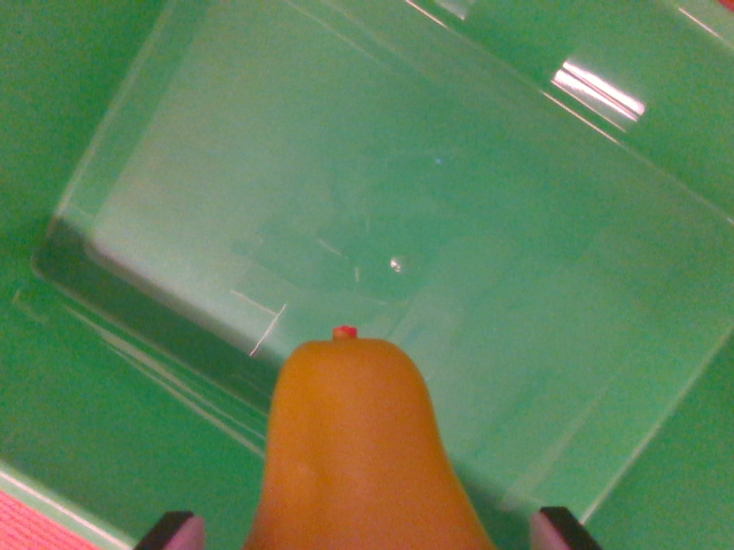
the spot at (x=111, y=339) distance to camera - 15 in
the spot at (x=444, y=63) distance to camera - 14 in
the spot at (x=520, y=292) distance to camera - 15 in
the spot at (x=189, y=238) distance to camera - 15 in
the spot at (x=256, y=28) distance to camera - 14 in
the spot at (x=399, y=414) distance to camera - 5 in
